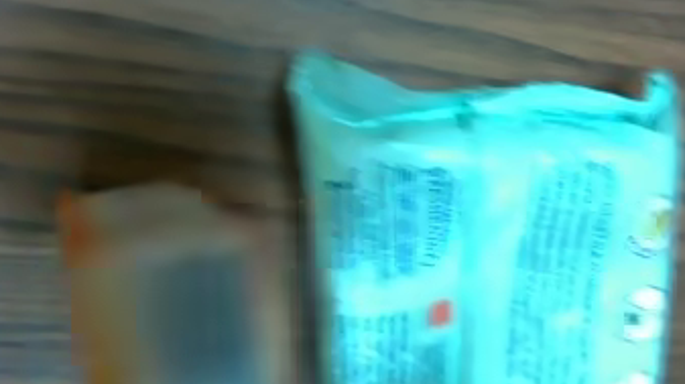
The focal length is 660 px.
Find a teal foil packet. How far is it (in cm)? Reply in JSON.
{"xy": [490, 192], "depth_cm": 12.2}
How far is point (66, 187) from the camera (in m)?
0.131
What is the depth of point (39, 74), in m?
0.125
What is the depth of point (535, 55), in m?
0.144
